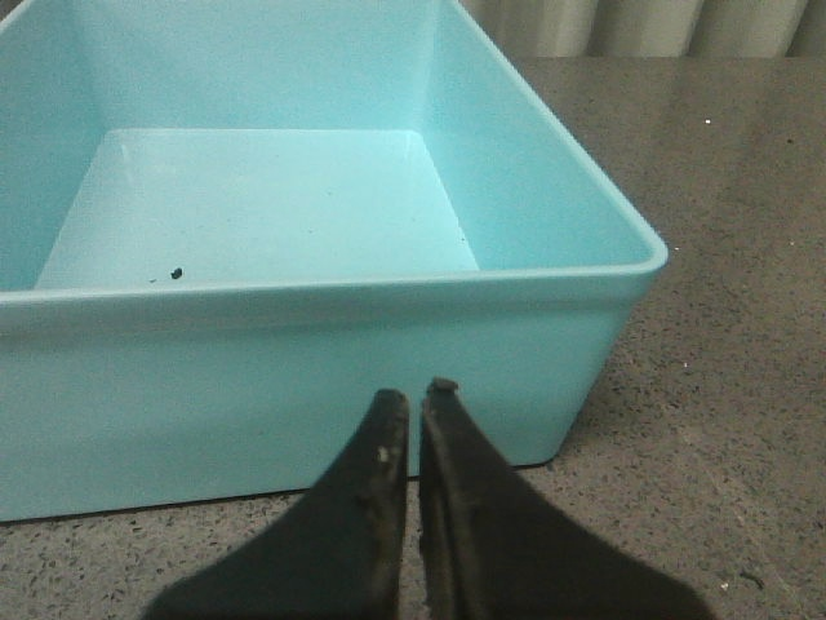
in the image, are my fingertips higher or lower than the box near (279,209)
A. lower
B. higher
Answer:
A. lower
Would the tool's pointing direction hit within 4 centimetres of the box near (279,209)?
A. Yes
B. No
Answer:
B. No
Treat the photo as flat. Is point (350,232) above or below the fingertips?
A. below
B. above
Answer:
B. above
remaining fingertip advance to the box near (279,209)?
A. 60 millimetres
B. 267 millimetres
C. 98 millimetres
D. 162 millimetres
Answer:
B. 267 millimetres
